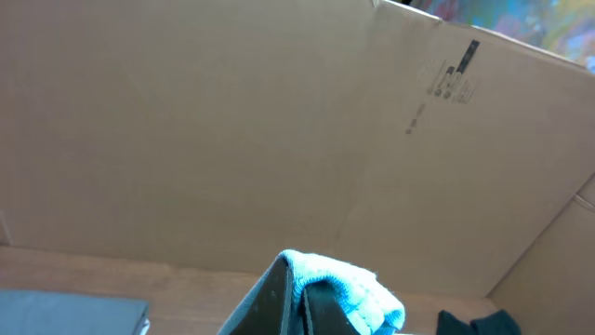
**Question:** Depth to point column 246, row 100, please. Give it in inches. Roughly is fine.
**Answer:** 24 in.

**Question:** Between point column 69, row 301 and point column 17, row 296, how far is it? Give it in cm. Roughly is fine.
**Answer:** 9 cm.

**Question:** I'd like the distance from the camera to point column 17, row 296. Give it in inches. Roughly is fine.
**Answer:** 22 in.

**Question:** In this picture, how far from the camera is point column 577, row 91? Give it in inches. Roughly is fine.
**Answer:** 27 in.

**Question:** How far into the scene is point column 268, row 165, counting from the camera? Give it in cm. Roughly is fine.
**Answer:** 69 cm.

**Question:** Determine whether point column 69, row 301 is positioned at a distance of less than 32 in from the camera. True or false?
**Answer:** True.

